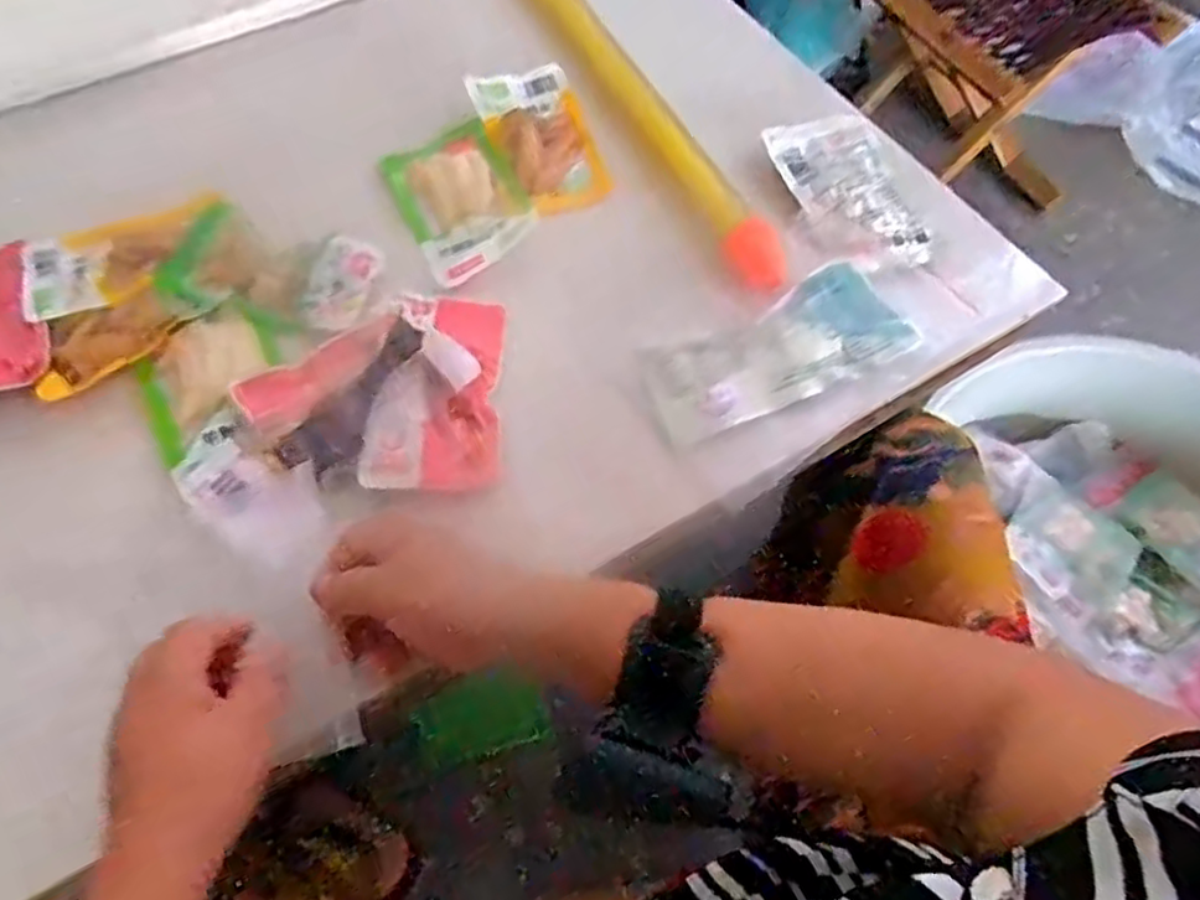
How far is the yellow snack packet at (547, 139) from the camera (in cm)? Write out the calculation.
Opposite edges: (512, 74), (572, 210)
Actual span ≈ 10.7 cm
Span in pixels = √((572 - 512)² + (210 - 74)²) = 149 px
Focal length ≈ 770 px
Distance = focal length × actual span / span in pixels = 770 × 10.7 / 149 = 55.3 cm
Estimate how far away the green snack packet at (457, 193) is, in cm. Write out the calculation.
Opposite edges: (427, 142), (494, 263)
Actual span ≈ 9.6 cm
Span in pixels = √((494 - 427)² + (263 - 142)²) = 138 px
Distance = focal length × actual span / span in pixels = 770 × 9.6 / 138 = 53.6 cm
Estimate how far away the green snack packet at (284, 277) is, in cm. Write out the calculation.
Opposite edges: (174, 248), (368, 307)
Actual span ≈ 13.3 cm
Span in pixels = √((368 - 174)² + (307 - 248)²) = 203 px
Distance = focal length × actual span / span in pixels = 770 × 13.3 / 203 = 50.4 cm
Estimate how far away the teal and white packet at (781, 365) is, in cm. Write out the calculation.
Opposite edges: (654, 408), (885, 301)
Actual span ≈ 15.5 cm
Span in pixels = √((885 - 654)² + (408 - 301)²) = 255 px
Distance = focal length × actual span / span in pixels = 770 × 15.5 / 255 = 46.8 cm
